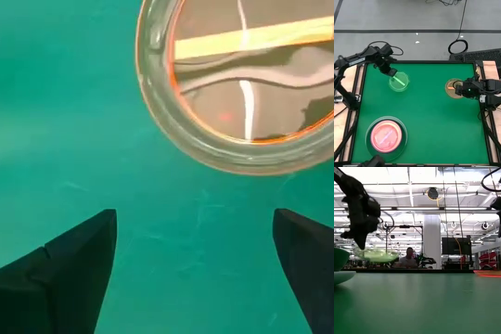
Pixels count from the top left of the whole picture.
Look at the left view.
Prompt: From the fingertips, how would one move along the gripper's axes to arrive at the small translucent orange plate at column 285, row 84 (cm)? Answer in a sentence.
Response: Getting the fingertips onto the small translucent orange plate at column 285, row 84 requires moving 5.9cm right, 4.1cm up and 8.4cm forward.

